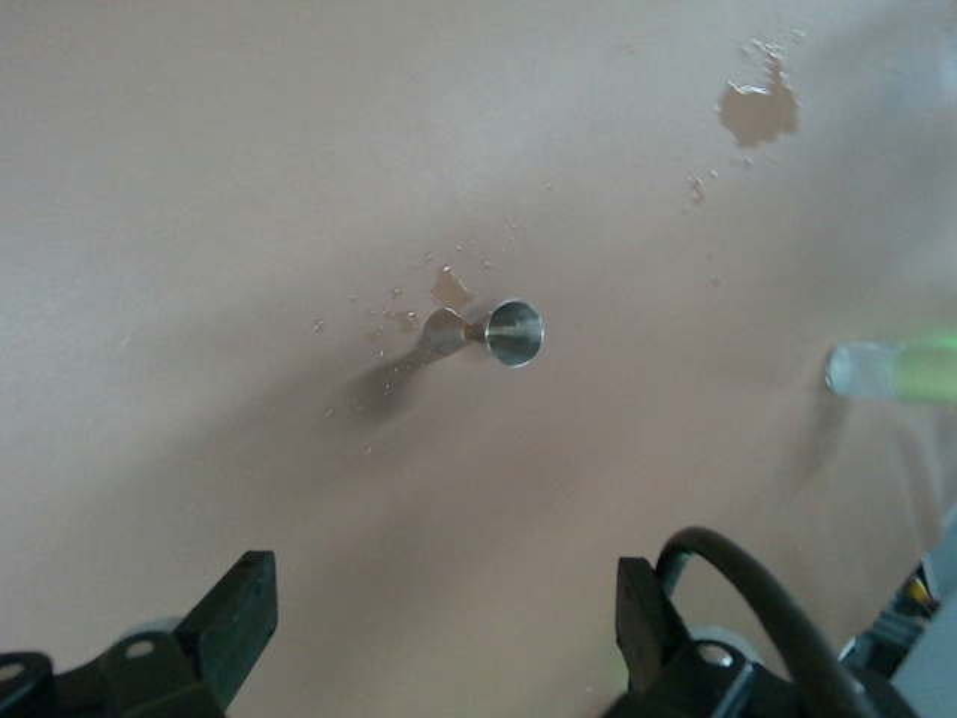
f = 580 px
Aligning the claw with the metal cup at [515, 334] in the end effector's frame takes 3 cm right and 6 cm up.
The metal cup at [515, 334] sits 28 cm from the gripper's fingertips.
